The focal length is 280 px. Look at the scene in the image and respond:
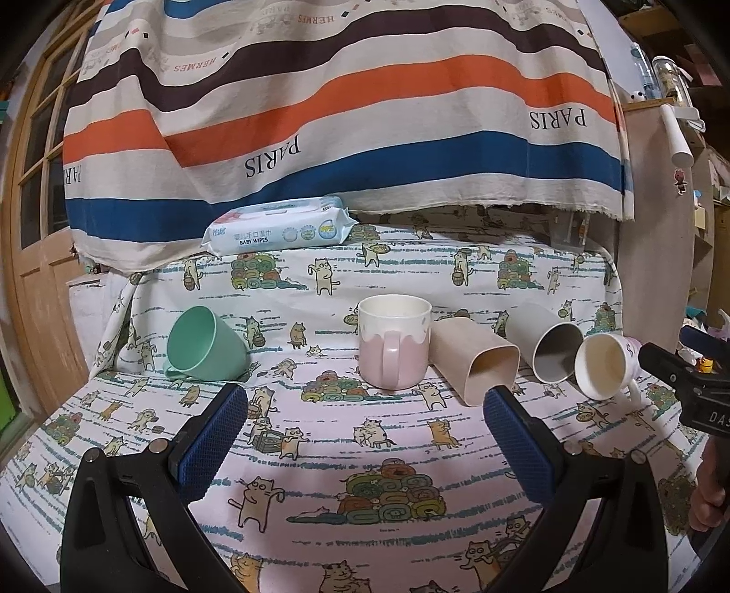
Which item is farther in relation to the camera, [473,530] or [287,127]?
[287,127]

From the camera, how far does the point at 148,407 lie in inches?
9.67

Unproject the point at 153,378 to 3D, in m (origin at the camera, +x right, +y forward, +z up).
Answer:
(-0.296, 0.306, -0.104)

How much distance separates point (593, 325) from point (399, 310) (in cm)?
45.9

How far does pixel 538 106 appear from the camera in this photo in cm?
33.3

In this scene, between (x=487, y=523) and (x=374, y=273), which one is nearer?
(x=487, y=523)

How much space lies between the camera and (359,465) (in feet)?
0.659

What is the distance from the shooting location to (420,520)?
14.6 centimetres

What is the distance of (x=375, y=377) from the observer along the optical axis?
30.3 centimetres

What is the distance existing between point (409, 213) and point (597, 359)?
0.408 m

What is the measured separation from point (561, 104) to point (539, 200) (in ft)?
0.631

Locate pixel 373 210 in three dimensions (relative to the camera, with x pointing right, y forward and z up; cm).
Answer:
(1.6, 43.9, 15.5)

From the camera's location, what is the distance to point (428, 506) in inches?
6.17

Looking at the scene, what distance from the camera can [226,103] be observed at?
307mm

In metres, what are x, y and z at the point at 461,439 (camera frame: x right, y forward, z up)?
(0.088, 0.224, -0.122)

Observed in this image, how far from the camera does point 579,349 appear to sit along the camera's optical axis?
0.264 metres

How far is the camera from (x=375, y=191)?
0.414 meters

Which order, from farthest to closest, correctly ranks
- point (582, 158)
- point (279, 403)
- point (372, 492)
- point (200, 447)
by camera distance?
point (582, 158), point (279, 403), point (372, 492), point (200, 447)

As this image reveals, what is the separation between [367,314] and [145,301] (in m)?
0.339

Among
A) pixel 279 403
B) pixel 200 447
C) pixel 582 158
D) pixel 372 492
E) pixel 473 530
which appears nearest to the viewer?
pixel 200 447

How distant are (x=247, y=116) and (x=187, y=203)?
0.165m

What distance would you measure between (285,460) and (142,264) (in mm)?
343

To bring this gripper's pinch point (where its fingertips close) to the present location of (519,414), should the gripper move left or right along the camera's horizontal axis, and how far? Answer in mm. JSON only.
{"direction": "right", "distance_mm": 54}

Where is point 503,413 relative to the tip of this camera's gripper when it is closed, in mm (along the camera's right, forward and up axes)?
(51, -42, -5)

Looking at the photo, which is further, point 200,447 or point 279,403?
point 279,403

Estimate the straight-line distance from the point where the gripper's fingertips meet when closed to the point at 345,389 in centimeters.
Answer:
19.2

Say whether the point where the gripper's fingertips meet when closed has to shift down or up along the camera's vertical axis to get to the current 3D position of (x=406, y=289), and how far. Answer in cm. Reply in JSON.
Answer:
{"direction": "up", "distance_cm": 5.6}
